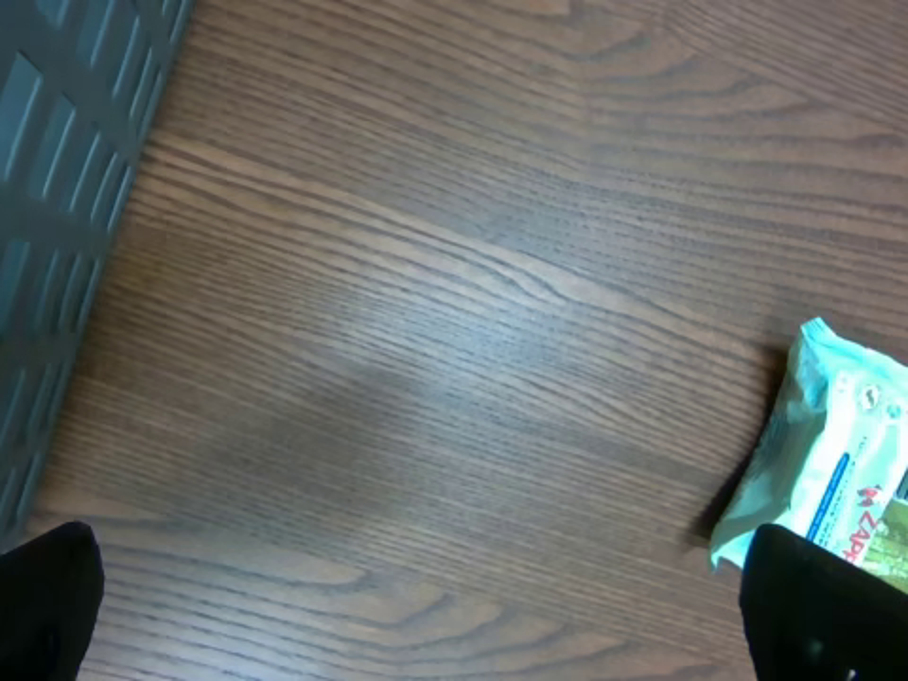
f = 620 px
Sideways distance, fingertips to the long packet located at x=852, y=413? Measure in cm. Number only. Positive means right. +19.8
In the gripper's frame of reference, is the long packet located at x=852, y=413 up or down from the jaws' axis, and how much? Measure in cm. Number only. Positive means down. +7.7
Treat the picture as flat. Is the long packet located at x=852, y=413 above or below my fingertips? above
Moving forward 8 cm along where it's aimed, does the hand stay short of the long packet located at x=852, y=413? yes
